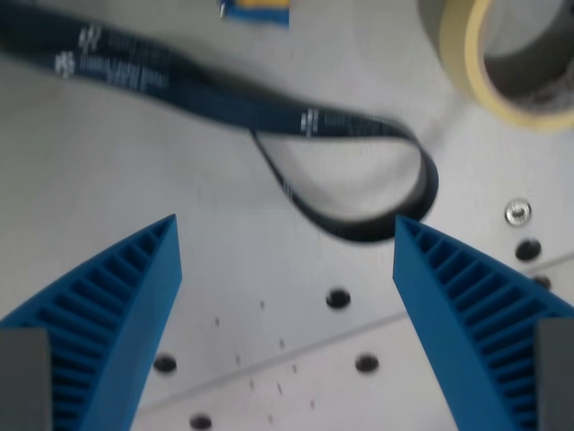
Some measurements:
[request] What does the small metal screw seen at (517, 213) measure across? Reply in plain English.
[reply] roughly 0.018 m
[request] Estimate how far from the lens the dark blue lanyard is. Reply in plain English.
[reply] I'd say 0.315 m.
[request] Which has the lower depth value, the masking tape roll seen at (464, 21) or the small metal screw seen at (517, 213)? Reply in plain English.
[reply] The masking tape roll, it seems.
